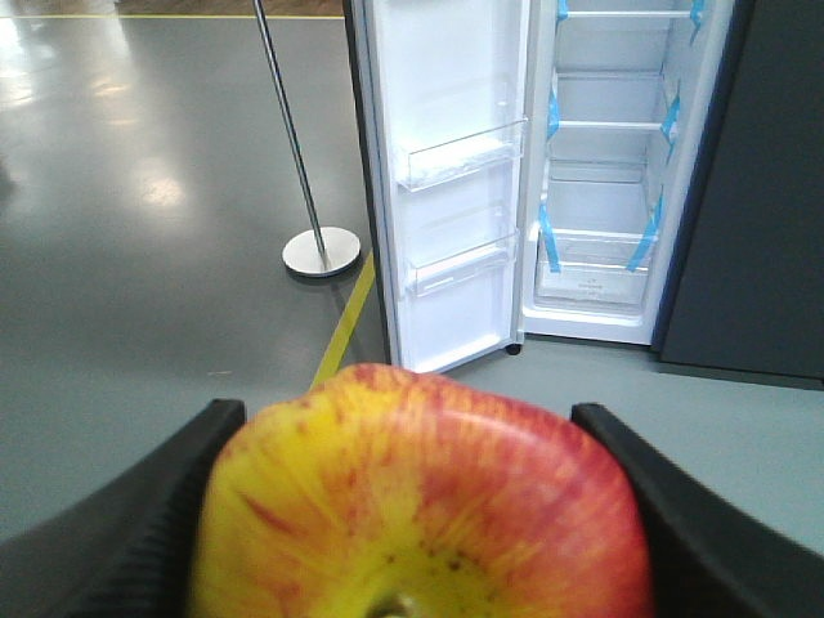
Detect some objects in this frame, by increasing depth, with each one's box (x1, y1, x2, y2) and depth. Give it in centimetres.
open white refrigerator: [346, 0, 735, 371], 138.9 cm
dark grey cabinet: [657, 0, 824, 379], 148.4 cm
metal stand: [254, 0, 360, 277], 219.0 cm

